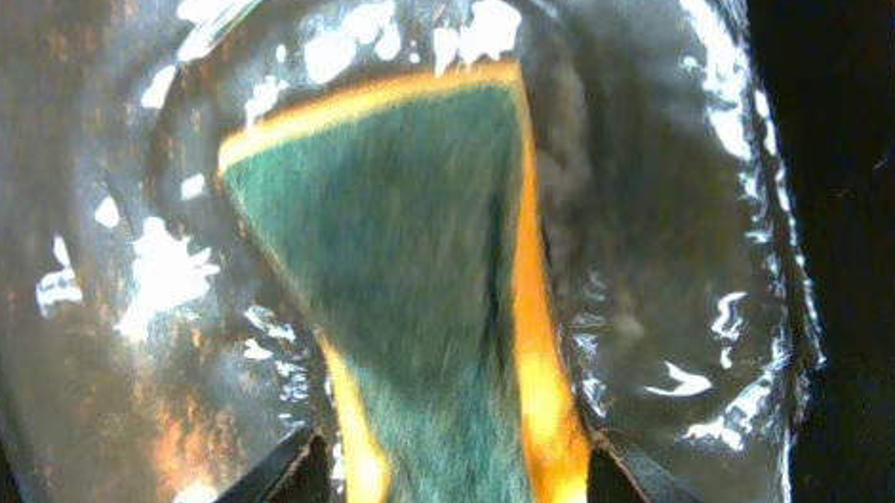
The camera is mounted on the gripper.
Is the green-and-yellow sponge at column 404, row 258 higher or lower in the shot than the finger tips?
Higher.

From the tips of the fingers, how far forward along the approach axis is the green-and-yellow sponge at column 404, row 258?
21 mm.

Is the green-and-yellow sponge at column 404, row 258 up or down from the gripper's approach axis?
Up.

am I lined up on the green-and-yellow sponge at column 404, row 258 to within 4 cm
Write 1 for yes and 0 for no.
1

